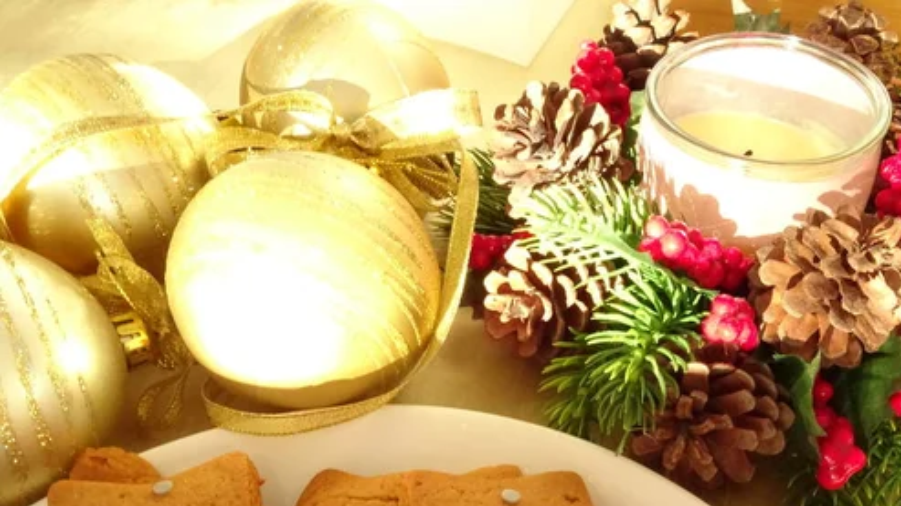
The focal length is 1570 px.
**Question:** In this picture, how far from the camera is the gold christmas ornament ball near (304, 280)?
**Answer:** 338 millimeters

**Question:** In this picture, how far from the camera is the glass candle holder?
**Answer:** 375 millimeters

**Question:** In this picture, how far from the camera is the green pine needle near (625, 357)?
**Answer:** 356 millimeters

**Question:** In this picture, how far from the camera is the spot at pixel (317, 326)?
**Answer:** 342 millimeters

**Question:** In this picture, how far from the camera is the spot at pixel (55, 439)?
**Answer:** 345 millimeters

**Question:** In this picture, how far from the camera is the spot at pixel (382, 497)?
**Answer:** 351 millimeters

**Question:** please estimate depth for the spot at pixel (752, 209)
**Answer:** 356 millimeters

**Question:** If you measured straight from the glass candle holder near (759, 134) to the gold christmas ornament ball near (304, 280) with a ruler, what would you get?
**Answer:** 116 millimeters

